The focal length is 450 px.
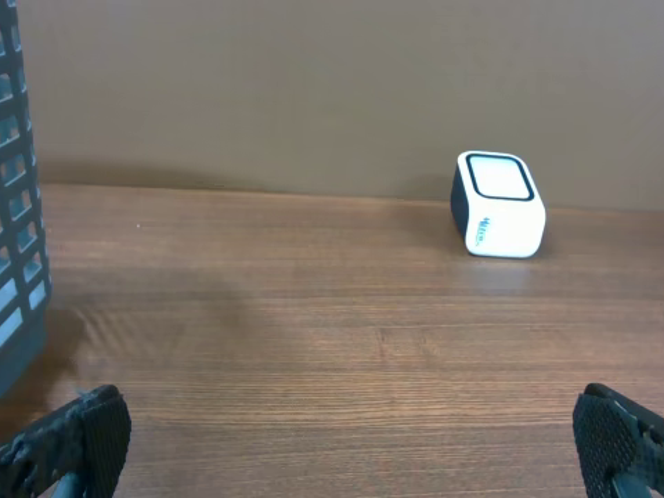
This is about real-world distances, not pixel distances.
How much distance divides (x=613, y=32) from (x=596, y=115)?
0.103 meters

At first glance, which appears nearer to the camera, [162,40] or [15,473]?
[15,473]

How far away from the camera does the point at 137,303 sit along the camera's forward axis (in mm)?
400

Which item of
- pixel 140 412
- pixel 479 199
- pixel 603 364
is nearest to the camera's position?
pixel 140 412

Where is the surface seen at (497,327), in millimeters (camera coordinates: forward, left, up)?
(400, -150, -71)

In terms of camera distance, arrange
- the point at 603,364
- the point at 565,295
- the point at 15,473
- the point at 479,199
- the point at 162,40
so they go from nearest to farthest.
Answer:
the point at 15,473, the point at 603,364, the point at 565,295, the point at 479,199, the point at 162,40

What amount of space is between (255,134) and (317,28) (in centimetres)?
15.1

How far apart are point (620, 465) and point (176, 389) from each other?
297 mm

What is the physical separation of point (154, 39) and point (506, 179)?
1.447 feet

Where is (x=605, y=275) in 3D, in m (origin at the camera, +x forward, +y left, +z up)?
(0.489, -0.308, -0.030)

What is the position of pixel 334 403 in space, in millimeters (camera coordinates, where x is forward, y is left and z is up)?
(317, -2, -109)

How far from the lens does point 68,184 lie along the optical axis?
60.5 cm

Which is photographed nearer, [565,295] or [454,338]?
[454,338]

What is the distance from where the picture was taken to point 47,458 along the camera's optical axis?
0.073m

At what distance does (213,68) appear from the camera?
0.544 m

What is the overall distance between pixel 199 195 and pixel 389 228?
0.254 meters

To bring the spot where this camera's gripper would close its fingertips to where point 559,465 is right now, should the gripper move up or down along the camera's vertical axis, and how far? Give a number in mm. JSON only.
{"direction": "down", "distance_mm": 106}

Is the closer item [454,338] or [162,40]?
[454,338]

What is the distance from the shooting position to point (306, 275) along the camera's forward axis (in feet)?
1.487

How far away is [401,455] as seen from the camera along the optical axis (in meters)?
0.283

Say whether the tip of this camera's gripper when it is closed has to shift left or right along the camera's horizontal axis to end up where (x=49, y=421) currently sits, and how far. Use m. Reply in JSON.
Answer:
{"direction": "left", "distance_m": 0.051}

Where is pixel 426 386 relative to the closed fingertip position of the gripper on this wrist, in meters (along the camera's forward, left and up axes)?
(0.239, -0.068, -0.070)

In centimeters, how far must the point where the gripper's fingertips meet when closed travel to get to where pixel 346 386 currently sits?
24.4

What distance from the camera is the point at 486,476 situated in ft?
0.893

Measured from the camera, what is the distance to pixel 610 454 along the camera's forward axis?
80mm

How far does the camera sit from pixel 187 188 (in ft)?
2.035

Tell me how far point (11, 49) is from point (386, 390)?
1.041ft
